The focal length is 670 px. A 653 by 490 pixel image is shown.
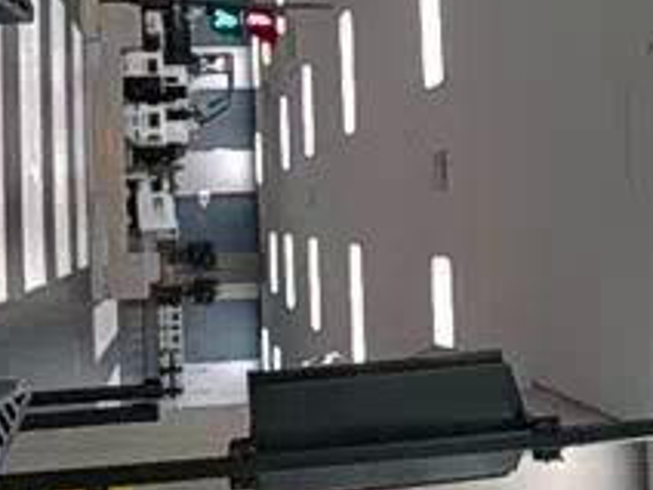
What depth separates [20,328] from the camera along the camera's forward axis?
3.55 metres

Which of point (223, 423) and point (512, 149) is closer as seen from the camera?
point (223, 423)

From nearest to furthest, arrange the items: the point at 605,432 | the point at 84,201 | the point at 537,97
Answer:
the point at 605,432 < the point at 537,97 < the point at 84,201

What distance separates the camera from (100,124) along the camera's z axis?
6295 mm

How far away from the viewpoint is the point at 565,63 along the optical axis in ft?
9.52

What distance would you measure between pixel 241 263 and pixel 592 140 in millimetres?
8687

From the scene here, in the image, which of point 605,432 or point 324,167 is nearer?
point 605,432

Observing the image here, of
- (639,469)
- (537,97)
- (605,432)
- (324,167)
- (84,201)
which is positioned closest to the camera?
(605,432)

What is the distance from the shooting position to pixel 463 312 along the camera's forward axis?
4146mm

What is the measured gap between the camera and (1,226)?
10.689 ft

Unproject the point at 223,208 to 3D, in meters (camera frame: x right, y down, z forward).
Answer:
(-1.716, -0.614, 10.892)

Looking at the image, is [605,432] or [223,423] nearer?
[605,432]

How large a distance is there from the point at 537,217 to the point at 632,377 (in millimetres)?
874

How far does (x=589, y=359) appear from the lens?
2.91 metres

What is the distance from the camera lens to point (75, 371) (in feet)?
16.45

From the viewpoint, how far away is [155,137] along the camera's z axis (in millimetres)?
8402

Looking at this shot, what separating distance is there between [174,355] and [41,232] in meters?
7.05

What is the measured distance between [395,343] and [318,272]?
106.36 inches

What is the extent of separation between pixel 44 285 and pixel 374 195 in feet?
9.33

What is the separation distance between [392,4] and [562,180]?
102.69 inches

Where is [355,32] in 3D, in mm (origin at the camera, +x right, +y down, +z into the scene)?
(264, -1980, 6125)

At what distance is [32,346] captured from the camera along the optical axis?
3.78 metres

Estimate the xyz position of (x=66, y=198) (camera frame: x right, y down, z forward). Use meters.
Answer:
(-1.979, -0.349, 4.902)
